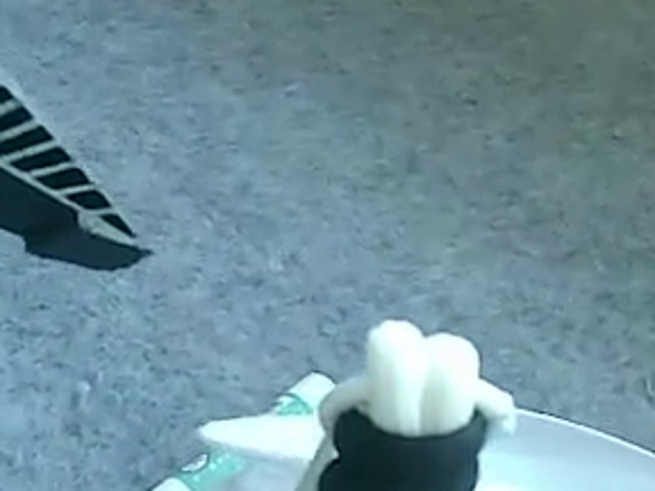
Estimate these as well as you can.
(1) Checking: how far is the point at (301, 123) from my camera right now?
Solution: 47.9cm.
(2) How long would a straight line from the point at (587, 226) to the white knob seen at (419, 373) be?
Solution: 32.8cm.
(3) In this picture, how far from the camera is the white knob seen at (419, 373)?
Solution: 11.5cm.
